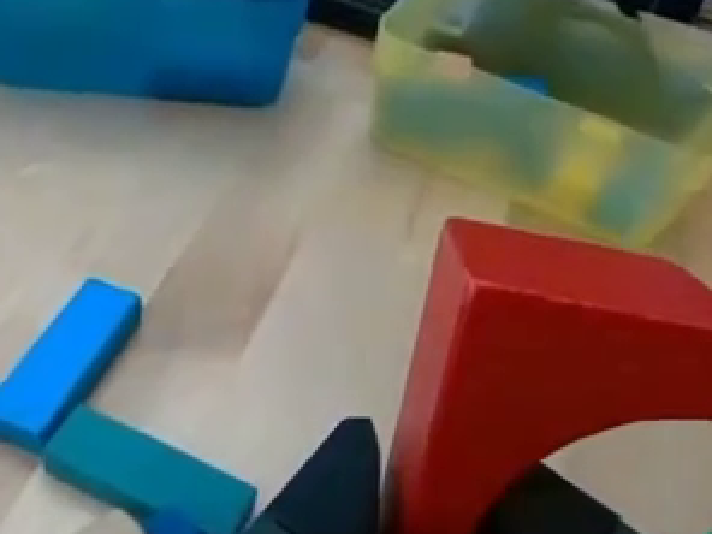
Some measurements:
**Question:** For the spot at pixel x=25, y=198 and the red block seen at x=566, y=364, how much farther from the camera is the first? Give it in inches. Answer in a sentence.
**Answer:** How much farther the spot at pixel x=25, y=198 is than the red block seen at x=566, y=364 from the camera: 11.5 inches.

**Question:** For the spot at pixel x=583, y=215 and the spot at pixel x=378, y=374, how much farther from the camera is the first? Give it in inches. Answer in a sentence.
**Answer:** How much farther the spot at pixel x=583, y=215 is than the spot at pixel x=378, y=374 from the camera: 3.6 inches.

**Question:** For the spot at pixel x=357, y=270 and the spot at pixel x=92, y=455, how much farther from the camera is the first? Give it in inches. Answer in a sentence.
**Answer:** How much farther the spot at pixel x=357, y=270 is than the spot at pixel x=92, y=455 from the camera: 4.5 inches.

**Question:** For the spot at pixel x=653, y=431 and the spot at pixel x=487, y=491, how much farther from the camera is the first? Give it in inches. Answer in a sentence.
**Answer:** How much farther the spot at pixel x=653, y=431 is than the spot at pixel x=487, y=491 from the camera: 10.2 inches.

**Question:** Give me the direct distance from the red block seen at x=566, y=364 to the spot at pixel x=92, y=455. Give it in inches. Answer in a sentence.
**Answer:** The spot at pixel x=92, y=455 lies at a distance from the red block seen at x=566, y=364 of about 8.8 inches.

